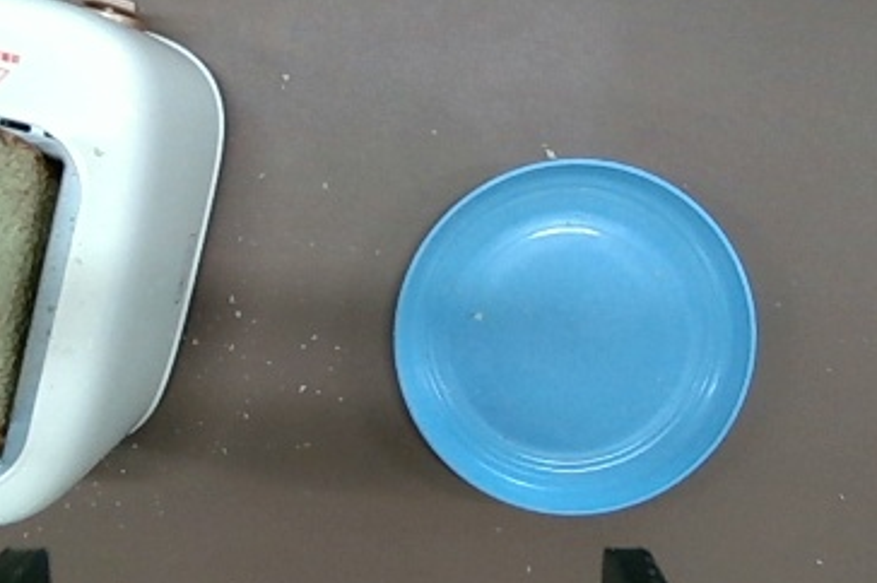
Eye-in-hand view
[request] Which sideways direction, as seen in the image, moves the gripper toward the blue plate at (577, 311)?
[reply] right
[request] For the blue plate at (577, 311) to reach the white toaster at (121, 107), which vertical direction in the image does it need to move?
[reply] up
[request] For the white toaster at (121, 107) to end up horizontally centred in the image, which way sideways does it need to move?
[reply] right
